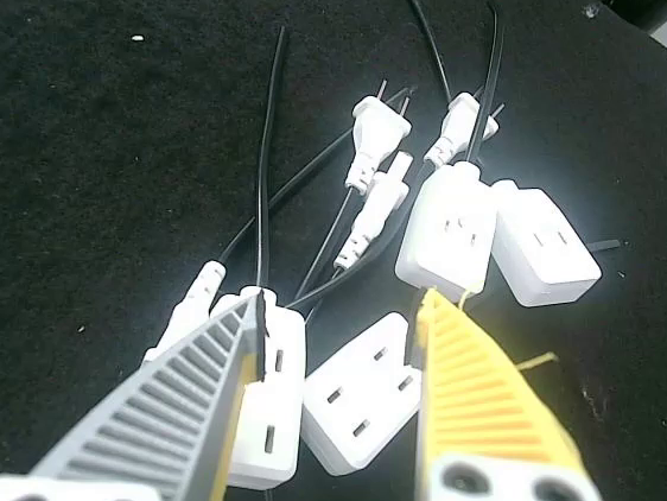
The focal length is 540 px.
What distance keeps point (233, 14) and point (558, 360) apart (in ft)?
0.680

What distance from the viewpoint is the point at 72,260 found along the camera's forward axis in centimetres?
17.4

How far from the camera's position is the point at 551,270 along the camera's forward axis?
21.2cm

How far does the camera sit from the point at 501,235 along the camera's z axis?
22.6 cm

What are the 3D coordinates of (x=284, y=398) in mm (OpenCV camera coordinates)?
(-14, 41, 150)

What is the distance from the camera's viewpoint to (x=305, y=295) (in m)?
0.191

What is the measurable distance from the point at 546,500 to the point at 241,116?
184mm

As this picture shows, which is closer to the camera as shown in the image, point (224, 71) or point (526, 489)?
point (526, 489)

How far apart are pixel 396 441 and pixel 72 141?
155 millimetres

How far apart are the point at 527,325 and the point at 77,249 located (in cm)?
17.6

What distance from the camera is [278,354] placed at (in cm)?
15.6

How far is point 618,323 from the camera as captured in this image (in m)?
0.248

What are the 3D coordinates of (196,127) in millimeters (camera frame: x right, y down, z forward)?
(-54, -49, 211)

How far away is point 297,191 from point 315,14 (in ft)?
0.347

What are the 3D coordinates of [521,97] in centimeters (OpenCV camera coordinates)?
(10.3, -8.4, 29.7)

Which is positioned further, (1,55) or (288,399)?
(1,55)

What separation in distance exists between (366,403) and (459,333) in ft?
0.200

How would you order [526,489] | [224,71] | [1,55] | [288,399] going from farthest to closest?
[224,71], [1,55], [288,399], [526,489]

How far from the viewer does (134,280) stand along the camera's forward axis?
178 mm

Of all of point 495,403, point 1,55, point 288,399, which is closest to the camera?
point 495,403

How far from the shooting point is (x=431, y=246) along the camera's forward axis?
0.203m

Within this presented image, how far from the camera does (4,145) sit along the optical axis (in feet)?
0.594

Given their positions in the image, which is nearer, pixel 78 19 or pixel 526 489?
pixel 526 489
